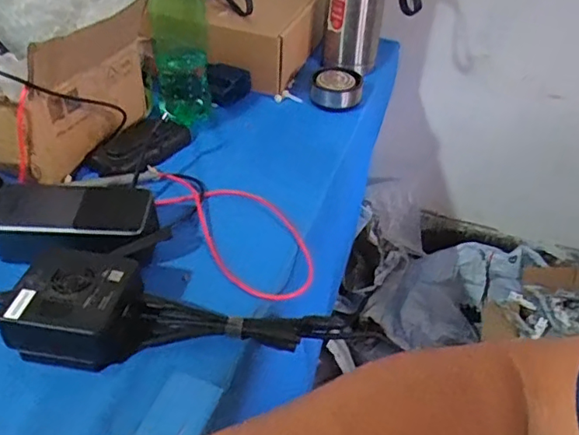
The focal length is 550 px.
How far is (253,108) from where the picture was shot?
69.5 cm

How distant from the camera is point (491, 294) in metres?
1.035

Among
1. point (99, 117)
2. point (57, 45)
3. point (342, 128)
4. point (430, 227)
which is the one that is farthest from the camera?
point (430, 227)

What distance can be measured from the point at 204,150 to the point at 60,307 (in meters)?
0.286

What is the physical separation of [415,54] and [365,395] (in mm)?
780

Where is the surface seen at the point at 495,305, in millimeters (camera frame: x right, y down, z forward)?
(374, 159, 978)

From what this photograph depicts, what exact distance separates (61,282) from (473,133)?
80.2 cm

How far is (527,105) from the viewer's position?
35.52 inches

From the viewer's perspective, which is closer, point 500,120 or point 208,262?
point 208,262

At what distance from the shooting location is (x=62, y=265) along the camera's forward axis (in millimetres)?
429

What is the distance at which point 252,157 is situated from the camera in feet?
2.097

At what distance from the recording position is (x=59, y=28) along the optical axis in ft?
1.916

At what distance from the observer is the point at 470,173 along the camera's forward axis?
112.1 centimetres

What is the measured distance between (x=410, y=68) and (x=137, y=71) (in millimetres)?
490

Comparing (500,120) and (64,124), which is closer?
(64,124)

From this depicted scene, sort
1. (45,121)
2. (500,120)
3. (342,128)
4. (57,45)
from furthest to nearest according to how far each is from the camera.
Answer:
1. (500,120)
2. (342,128)
3. (45,121)
4. (57,45)

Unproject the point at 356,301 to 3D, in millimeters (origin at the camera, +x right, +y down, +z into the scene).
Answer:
(122, 153, 998)

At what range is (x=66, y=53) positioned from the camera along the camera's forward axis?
487 mm

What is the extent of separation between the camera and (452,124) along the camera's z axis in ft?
3.226

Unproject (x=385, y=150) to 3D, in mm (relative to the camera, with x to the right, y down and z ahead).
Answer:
(199, -138, 1115)

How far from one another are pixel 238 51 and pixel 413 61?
356 mm

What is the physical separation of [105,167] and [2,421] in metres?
0.275

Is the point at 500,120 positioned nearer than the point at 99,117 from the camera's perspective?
No
